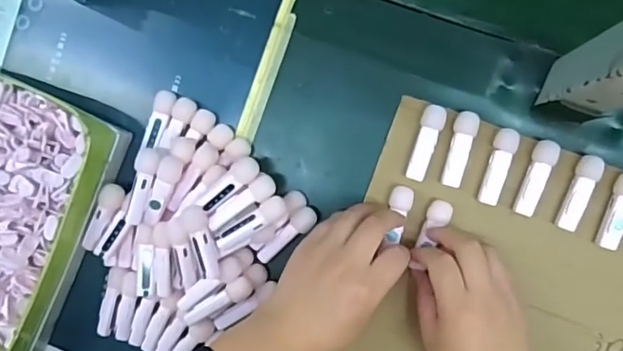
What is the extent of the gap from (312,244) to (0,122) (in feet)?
0.91

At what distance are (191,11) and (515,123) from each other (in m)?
0.30

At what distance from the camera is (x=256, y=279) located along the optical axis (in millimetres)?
455

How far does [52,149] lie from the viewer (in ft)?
1.40

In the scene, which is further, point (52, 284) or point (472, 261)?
point (52, 284)

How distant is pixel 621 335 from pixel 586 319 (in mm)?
32

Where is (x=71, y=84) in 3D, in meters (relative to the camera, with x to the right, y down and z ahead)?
(-0.219, -0.083, 0.472)

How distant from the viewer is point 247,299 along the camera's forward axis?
1.481 ft

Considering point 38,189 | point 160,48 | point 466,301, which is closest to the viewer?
point 466,301

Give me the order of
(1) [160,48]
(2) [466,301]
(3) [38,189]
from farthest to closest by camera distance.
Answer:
(1) [160,48]
(3) [38,189]
(2) [466,301]

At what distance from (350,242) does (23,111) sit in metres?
0.29

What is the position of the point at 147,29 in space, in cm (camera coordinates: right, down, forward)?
(-14.8, -13.2, 46.8)

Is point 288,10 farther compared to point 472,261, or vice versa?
point 288,10

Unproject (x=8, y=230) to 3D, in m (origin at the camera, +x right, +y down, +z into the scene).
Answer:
(-0.248, 0.045, 0.424)

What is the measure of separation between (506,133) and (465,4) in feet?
0.43

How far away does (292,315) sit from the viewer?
38.0 cm

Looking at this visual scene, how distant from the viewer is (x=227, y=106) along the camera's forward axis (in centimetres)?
46.0

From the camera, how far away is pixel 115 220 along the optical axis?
1.472ft

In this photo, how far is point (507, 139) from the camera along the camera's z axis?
0.43 metres

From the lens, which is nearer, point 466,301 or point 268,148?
point 466,301

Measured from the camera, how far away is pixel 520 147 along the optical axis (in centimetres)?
43.9

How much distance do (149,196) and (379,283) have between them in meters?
0.20

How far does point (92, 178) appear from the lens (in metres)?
0.44
